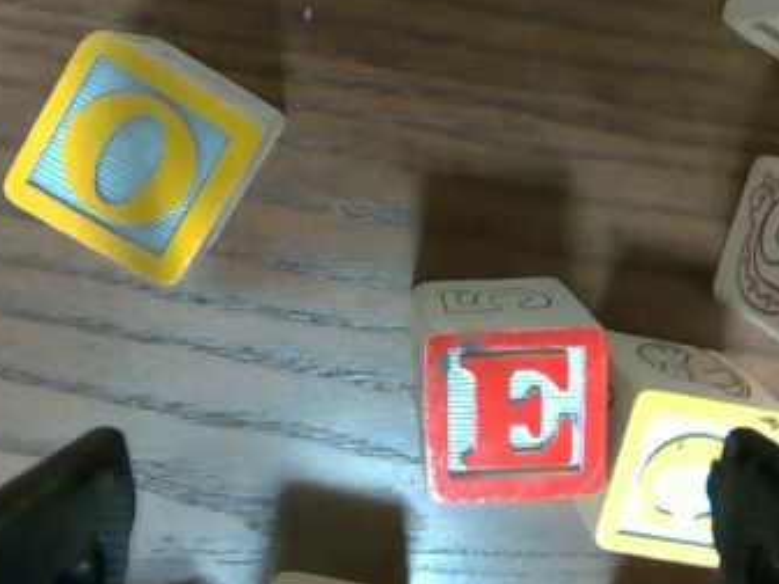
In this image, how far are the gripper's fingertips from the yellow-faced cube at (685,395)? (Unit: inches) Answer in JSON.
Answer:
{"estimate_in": 2.1}
